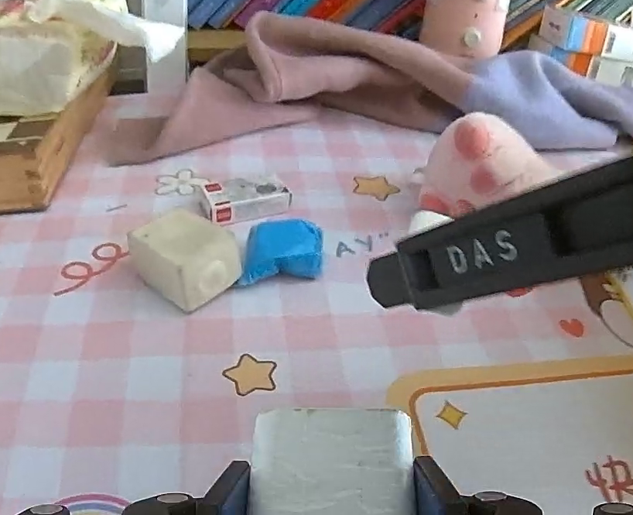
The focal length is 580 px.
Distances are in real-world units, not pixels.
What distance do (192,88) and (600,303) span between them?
1.119ft

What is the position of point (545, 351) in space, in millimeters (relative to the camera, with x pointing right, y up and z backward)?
(127, -50, -301)

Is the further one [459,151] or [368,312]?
[459,151]

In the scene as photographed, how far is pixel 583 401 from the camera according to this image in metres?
0.27

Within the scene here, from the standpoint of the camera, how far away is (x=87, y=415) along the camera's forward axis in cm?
24.3

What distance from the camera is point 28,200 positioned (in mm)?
363

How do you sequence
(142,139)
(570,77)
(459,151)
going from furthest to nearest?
(570,77), (142,139), (459,151)

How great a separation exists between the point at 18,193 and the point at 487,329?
31.6cm

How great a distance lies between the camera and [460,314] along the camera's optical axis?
0.32 meters

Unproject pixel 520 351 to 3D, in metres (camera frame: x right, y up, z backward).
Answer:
(0.112, -0.050, -0.300)

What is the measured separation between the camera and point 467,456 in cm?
24.3

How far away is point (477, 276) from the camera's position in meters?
0.12

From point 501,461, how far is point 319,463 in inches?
5.96

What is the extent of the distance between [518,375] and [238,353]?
14.6 centimetres

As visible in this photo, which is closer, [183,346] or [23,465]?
[23,465]

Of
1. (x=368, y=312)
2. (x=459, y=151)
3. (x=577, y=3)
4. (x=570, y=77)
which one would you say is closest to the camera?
(x=368, y=312)

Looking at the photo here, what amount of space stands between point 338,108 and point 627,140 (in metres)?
0.33

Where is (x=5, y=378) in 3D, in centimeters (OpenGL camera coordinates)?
(-15.6, -5.6, -25.5)

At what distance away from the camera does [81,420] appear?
0.791 ft

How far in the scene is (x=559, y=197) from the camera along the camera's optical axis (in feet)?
0.33

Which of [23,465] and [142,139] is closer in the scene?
[23,465]

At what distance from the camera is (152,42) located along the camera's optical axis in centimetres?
34.5

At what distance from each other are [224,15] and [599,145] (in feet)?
1.37
